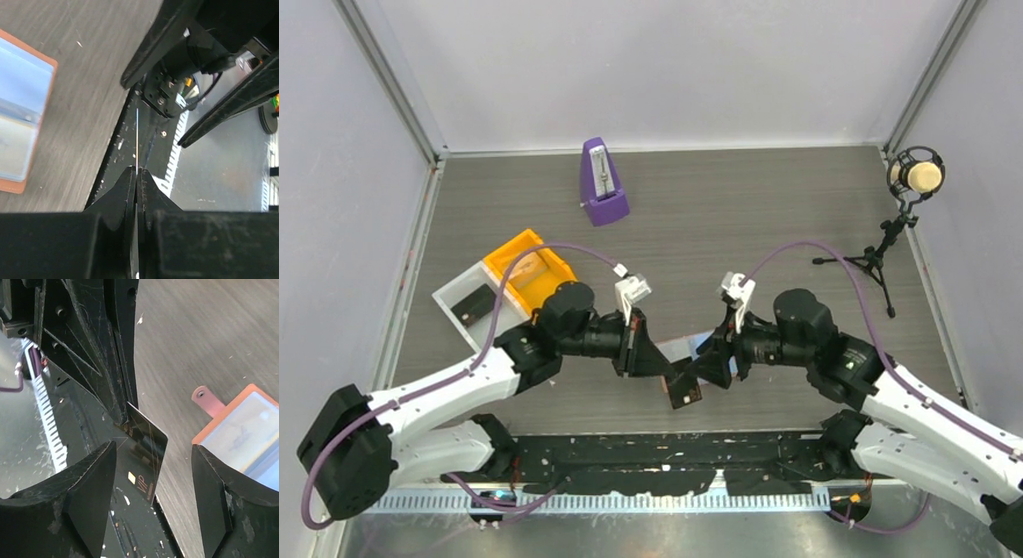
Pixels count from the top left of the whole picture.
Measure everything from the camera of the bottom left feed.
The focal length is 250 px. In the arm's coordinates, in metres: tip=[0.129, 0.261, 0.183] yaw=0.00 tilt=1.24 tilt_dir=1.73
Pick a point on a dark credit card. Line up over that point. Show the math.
Dark credit card: at (144, 454)
Where the gripper would land: (158, 451)
Gap right in the picture ≈ -0.015 m
Gap up in the picture ≈ 0.001 m
Picture right, in the arm's axes = (cos(yaw), sin(yaw)) = (cos(0.00), sin(0.00)) = (1.000, 0.000)
Picture up, in the arm's axes = (-sin(yaw), cos(yaw)) = (0.000, 1.000)
Move = gap right × picture right + gap up × picture up = -0.015 × (1.000, 0.000) + 0.001 × (0.000, 1.000) = (-0.015, 0.001) m
New position = tip + move = (0.129, 0.261) + (-0.015, 0.001) = (0.114, 0.262) m
Distance to move = √((-0.015)² + 0.001²) = 0.015 m
Already lined up (within 0.02 m)? 0.015 < 0.02, so yes
